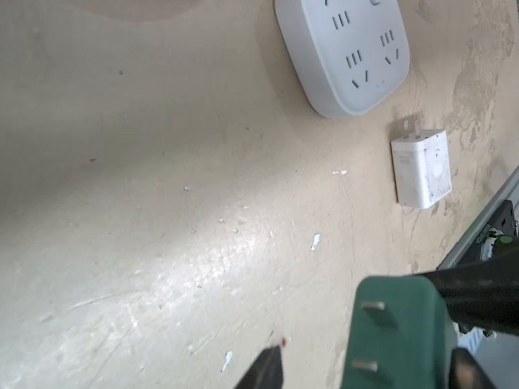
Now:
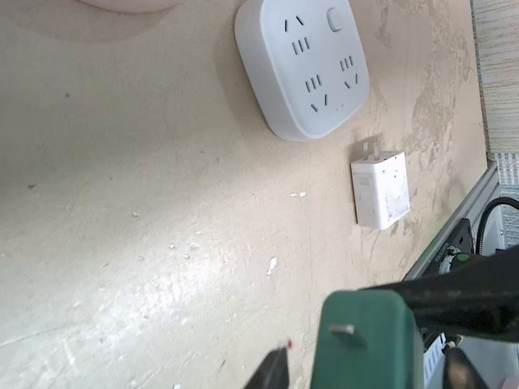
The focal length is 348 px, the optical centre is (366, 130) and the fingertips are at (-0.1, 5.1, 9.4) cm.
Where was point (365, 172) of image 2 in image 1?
[405, 150]
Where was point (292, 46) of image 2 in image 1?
[332, 20]
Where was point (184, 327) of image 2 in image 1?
[234, 298]
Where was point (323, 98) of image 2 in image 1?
[364, 74]
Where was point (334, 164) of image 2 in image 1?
[374, 142]
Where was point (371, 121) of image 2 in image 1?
[411, 98]
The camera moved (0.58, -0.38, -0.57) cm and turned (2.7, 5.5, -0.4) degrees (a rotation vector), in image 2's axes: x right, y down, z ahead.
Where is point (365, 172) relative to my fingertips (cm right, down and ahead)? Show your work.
Match in image 1: (405, 150)
Lens distortion: small
Without the rotation = (405, 150) rotated by (-2.7, -5.5, 0.4) degrees = (371, 167)
Parallax in x = 371 - 365 = 6 px, too small to triangulate
Estimated depth: about 30.5 cm
Right of the camera: about -0.2 cm
Down from the camera: about 3.4 cm
From the fingertips = (right, down, depth) - fingertips = (-0.2, 3.4, 30.5) - (-0.1, 5.1, 9.4) = (-0.1, -1.7, 21.1) cm
Between the fingers? no
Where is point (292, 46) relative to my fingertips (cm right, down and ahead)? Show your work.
Match in image 1: (332, 20)
Lens distortion: small, but non-square pixels can throw off triangulation
Estimated depth: about 22.4 cm
Right of the camera: about -4.8 cm
Down from the camera: about -5.1 cm
From the fingertips = (right, down, depth) - fingertips = (-4.8, -5.1, 22.4) - (-0.1, 5.1, 9.4) = (-4.7, -10.2, 13.0) cm
Between the fingers? no
